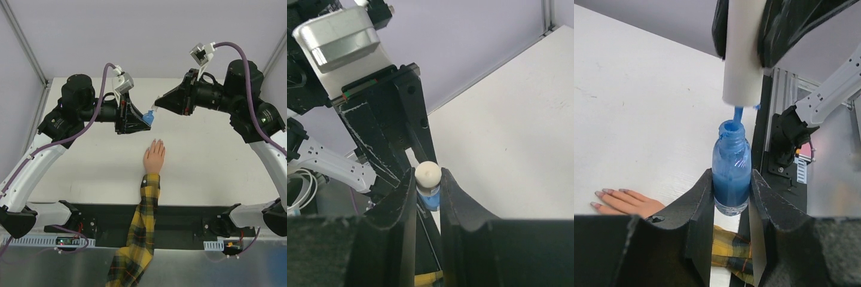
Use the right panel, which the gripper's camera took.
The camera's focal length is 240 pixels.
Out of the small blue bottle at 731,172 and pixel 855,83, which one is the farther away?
It would be pixel 855,83.
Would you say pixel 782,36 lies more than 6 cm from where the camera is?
yes
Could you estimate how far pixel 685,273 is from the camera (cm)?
6.6 cm, roughly.
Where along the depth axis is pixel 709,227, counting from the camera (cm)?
10.6 cm.
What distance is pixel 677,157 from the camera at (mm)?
Roughly 565 mm from the viewpoint.
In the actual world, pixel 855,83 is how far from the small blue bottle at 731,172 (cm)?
Around 40.3 cm.
